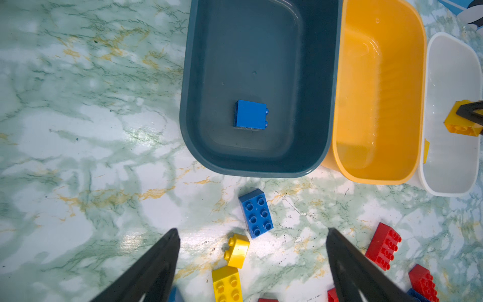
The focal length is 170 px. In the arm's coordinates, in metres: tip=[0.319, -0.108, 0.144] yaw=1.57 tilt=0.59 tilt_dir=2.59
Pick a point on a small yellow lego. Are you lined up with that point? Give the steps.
Small yellow lego: at (239, 242)
Going straight down, the gripper lands at: (214, 186)
Offset right in the picture ~ 0.028 m
Offset up in the picture ~ -0.066 m
Picture right, in the arm's axes = (cos(yaw), sin(yaw)) = (cos(1.57), sin(1.57)) = (0.001, 1.000)
Picture up, in the arm's axes = (-sin(yaw), cos(yaw)) = (-1.000, 0.001)
Move = offset right * picture right + offset up * picture up = 0.028 * (0.001, 1.000) + (-0.066) * (-1.000, 0.001) = (0.066, 0.028) m
New position = tip + move = (0.319, -0.108) + (0.066, 0.028) = (0.385, -0.080) m
Length of the move = sqrt(0.066**2 + 0.028**2) = 0.072 m
Lined up (within 0.02 m)? 0.072 >= 0.02, so no
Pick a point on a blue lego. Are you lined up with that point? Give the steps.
Blue lego: at (257, 216)
Going straight down, the gripper lands at: (214, 186)
Offset right in the picture ~ 0.052 m
Offset up in the picture ~ -0.036 m
Picture right, in the arm's axes = (cos(yaw), sin(yaw)) = (cos(1.57), sin(1.57)) = (0.001, 1.000)
Picture up, in the arm's axes = (-sin(yaw), cos(yaw)) = (-1.000, 0.001)
Move = offset right * picture right + offset up * picture up = 0.052 * (0.001, 1.000) + (-0.036) * (-1.000, 0.001) = (0.036, 0.052) m
New position = tip + move = (0.319, -0.108) + (0.036, 0.052) = (0.355, -0.056) m
Length of the move = sqrt(0.036**2 + 0.052**2) = 0.063 m
Lined up (within 0.02 m)? 0.063 >= 0.02, so no
